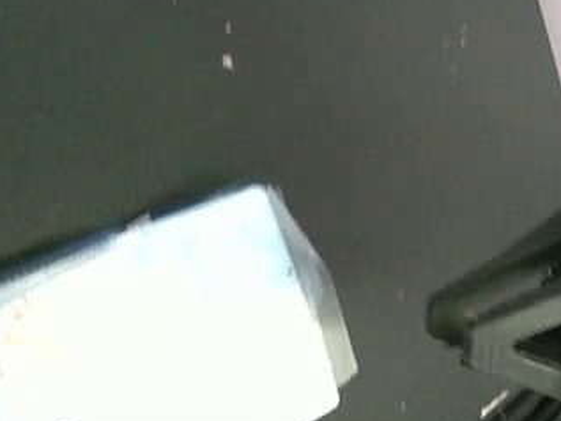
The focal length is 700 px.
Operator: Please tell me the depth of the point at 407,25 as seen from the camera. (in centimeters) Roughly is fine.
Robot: Its depth is about 46 centimeters.
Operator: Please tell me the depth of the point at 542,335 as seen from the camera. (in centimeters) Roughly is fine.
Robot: Its depth is about 25 centimeters.
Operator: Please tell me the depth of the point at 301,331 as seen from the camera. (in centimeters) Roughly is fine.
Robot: Its depth is about 28 centimeters.
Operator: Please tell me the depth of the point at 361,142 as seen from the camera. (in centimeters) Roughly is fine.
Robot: Its depth is about 39 centimeters.
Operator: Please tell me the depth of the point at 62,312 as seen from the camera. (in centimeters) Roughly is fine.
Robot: Its depth is about 22 centimeters.
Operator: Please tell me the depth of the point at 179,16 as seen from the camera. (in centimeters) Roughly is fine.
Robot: Its depth is about 30 centimeters.
